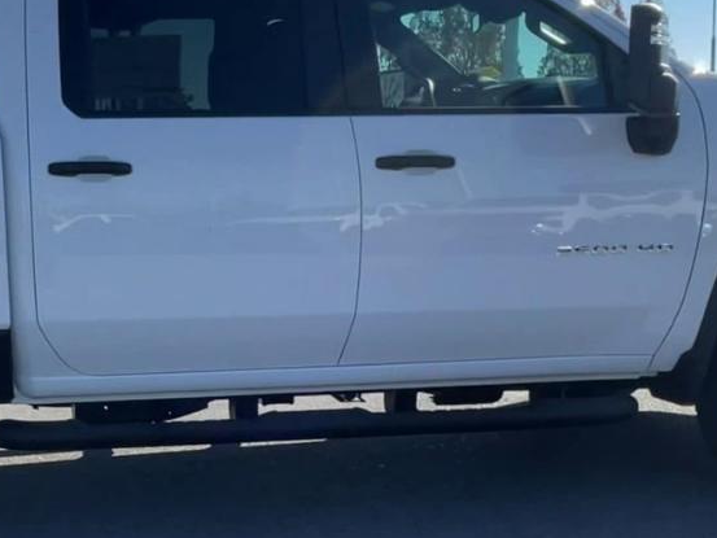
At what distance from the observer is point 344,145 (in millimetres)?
3644

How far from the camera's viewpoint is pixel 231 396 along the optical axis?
3.75 m

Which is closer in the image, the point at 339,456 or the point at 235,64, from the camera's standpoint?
the point at 235,64

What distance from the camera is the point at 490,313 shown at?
3928 millimetres

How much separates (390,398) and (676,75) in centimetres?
160

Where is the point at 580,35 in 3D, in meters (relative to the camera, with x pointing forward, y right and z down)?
(4.08, 0.80, -0.89)

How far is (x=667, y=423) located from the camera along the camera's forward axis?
570 centimetres

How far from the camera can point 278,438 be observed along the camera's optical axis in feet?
12.1

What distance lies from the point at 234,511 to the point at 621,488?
5.46 feet

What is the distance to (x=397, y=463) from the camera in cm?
485

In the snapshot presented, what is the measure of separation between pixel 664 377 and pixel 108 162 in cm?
244

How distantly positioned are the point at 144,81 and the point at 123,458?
2077 mm

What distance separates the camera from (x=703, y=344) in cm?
427

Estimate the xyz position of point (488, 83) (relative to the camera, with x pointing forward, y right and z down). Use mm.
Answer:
(3988, 456, -703)

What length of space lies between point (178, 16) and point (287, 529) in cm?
201

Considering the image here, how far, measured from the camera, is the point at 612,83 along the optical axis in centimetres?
405

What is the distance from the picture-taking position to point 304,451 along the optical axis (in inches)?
197

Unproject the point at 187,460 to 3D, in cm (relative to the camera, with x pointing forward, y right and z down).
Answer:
(477, -83, 92)

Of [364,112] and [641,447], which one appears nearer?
[364,112]

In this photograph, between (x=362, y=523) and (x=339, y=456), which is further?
(x=339, y=456)

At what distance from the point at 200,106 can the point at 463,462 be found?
7.37 ft
